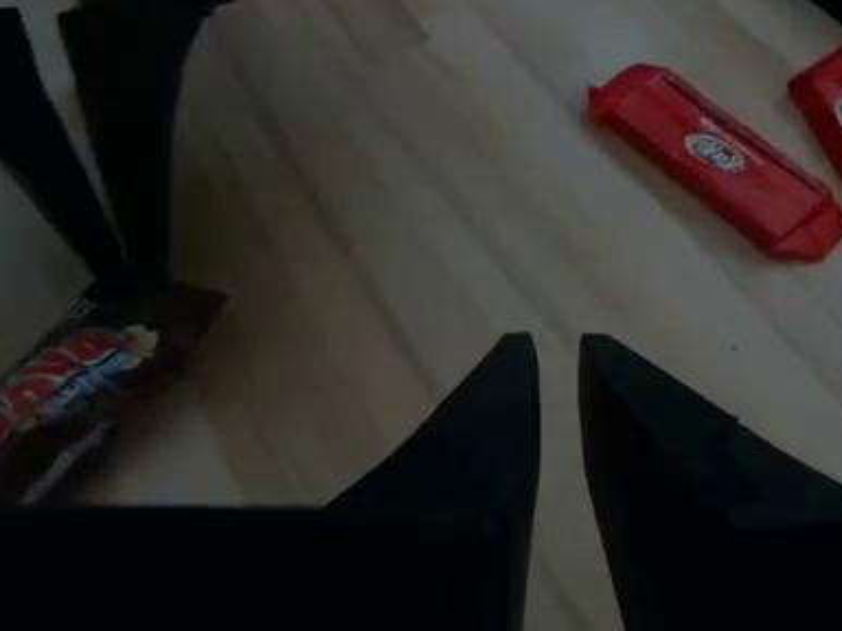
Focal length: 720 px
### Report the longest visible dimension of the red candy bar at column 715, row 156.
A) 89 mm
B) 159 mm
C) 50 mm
A)

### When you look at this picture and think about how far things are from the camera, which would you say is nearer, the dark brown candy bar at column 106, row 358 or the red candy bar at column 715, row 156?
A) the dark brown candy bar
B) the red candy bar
A)

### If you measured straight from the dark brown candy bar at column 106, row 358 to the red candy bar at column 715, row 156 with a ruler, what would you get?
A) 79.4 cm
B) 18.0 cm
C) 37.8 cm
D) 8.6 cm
B)

